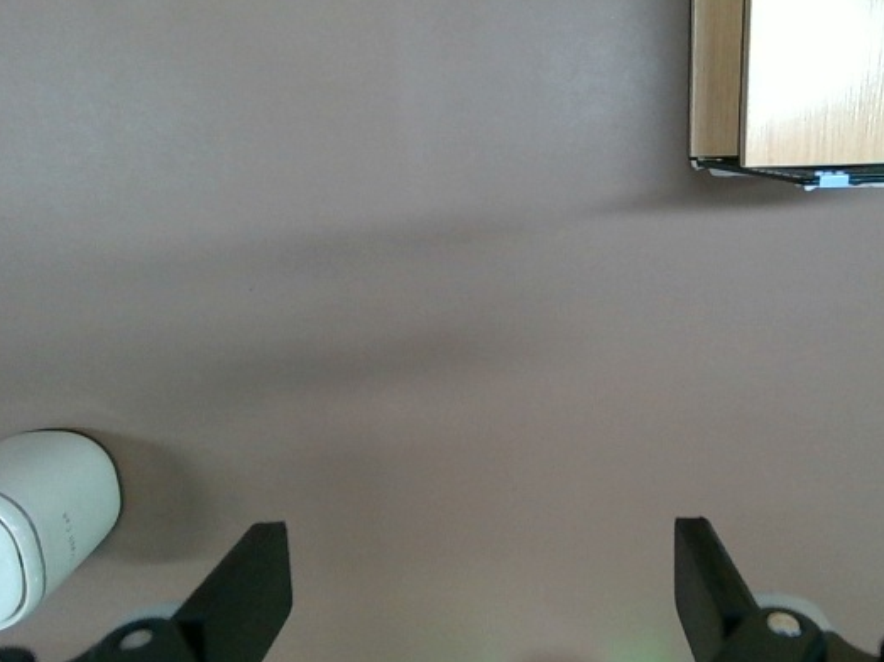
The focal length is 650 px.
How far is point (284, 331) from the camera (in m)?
0.617
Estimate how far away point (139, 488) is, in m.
0.652
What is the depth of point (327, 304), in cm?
61.1
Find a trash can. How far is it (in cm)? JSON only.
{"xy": [41, 534], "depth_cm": 53.7}
